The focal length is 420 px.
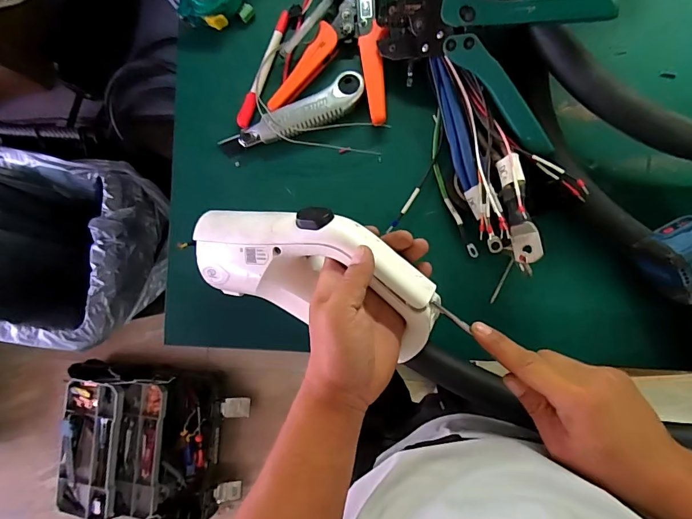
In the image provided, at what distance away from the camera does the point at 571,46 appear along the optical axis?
0.372 metres

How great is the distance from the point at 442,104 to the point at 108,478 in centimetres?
132.1

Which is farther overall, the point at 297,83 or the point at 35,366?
the point at 35,366

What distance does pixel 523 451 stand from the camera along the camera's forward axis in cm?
28.7

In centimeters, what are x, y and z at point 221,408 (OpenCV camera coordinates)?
(-37.1, 44.4, 124.1)

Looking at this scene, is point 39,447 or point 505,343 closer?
point 505,343

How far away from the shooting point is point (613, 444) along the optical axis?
26.3 cm

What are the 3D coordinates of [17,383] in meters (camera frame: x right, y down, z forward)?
(-1.124, 0.424, 1.425)

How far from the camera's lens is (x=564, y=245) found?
40.5cm

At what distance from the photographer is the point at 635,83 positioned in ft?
1.384

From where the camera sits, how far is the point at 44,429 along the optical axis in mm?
1474

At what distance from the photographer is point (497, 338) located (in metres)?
0.310

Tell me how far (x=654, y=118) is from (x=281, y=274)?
1.157ft

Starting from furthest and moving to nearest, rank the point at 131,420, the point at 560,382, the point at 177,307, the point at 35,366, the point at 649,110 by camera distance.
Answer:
the point at 35,366
the point at 131,420
the point at 177,307
the point at 649,110
the point at 560,382

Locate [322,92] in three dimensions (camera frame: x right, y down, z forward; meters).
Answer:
(-0.026, -0.181, 0.452)

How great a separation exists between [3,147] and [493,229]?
1015mm

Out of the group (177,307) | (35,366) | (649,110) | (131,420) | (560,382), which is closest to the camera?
(560,382)

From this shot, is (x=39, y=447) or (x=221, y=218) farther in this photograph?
(x=39, y=447)

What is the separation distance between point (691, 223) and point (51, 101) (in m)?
1.670

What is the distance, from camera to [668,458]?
267 millimetres

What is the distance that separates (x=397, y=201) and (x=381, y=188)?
2.5cm

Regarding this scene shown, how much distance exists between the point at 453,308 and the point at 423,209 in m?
0.109

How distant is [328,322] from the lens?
0.949ft
